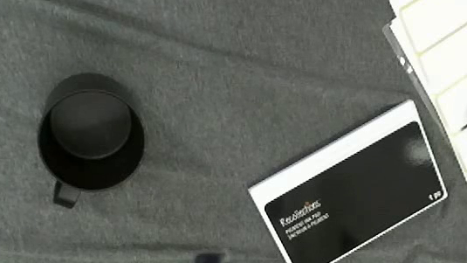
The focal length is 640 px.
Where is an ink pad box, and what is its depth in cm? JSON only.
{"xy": [353, 194], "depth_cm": 68.2}
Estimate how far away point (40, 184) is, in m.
0.596
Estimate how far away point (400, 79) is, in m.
0.659
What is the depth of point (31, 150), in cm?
58.2
